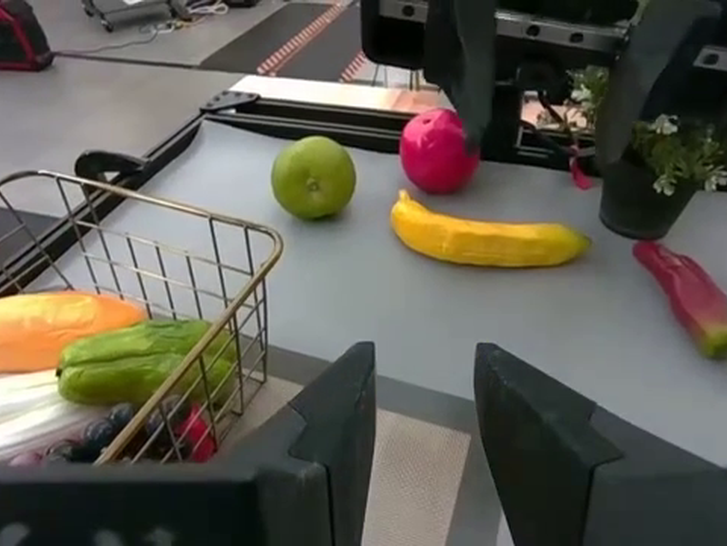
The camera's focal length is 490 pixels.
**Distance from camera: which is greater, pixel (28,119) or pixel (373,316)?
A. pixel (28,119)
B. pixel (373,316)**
A

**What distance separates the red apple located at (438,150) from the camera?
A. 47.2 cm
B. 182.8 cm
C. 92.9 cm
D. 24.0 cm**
A

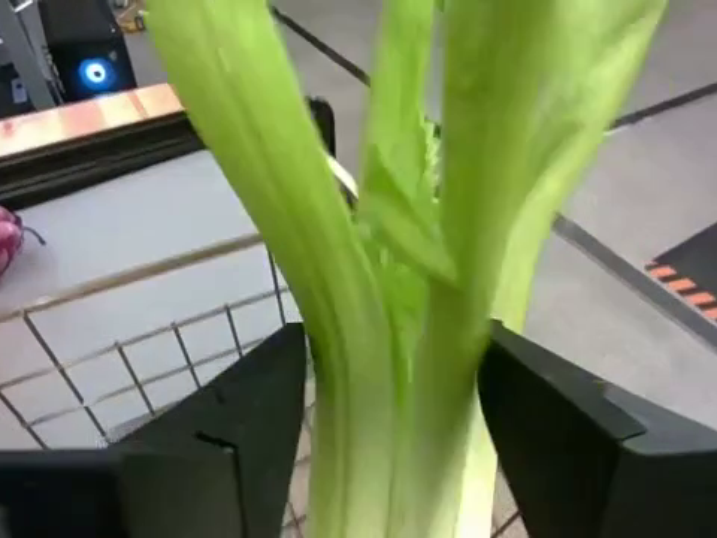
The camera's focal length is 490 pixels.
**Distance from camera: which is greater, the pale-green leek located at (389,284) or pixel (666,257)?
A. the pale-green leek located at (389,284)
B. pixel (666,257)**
B

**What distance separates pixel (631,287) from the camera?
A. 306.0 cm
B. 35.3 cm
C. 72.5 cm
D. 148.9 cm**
D

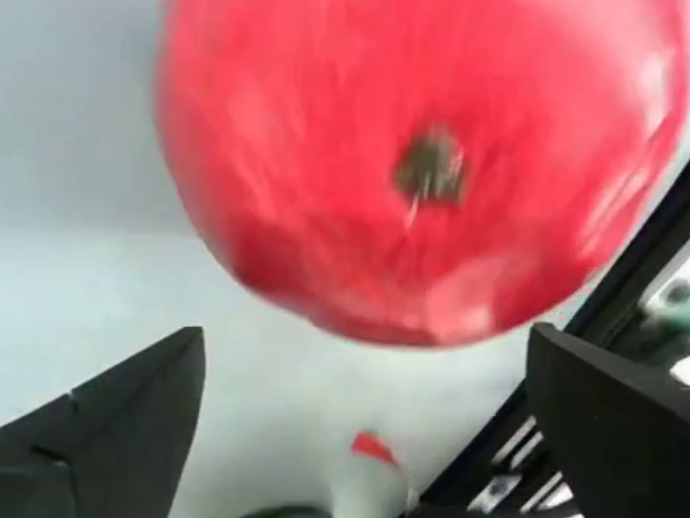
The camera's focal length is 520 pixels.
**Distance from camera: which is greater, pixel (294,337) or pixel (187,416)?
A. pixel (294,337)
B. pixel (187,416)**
A

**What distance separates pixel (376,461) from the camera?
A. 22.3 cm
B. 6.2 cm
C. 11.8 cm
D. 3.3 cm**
A

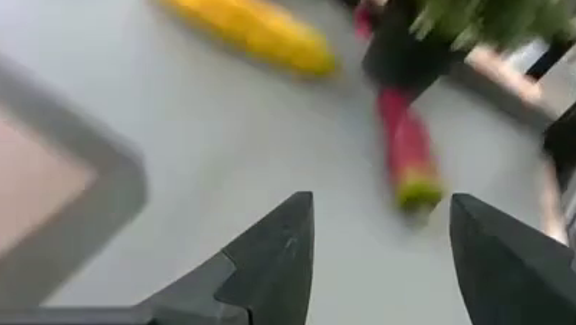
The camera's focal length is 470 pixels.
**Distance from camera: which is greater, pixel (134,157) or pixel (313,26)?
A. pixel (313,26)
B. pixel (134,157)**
A

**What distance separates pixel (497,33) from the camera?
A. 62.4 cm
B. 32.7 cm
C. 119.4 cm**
B

